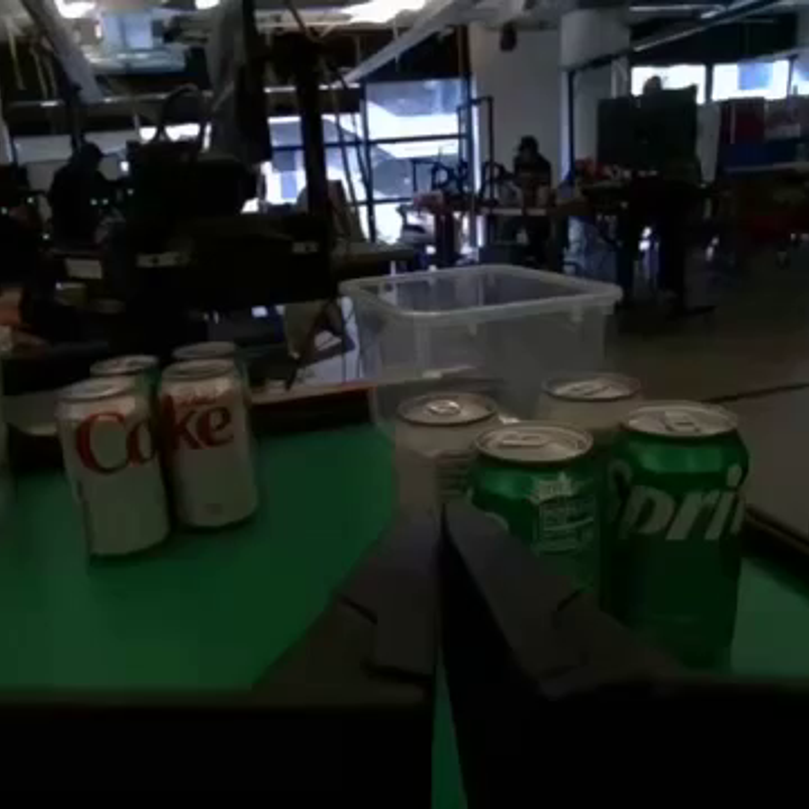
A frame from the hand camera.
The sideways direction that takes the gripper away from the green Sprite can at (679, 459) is left.
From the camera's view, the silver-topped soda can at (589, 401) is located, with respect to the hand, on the right.
